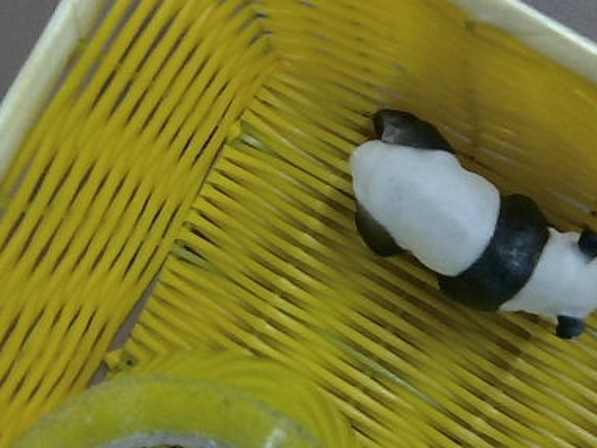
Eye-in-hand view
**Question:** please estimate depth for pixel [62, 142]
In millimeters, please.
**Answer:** 205

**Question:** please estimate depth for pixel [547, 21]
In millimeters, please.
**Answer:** 166

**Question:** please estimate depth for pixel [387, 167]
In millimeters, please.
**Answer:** 197

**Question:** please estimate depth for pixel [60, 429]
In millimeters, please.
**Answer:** 196

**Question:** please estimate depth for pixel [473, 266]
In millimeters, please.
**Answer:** 191

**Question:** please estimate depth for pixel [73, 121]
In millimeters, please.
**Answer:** 204

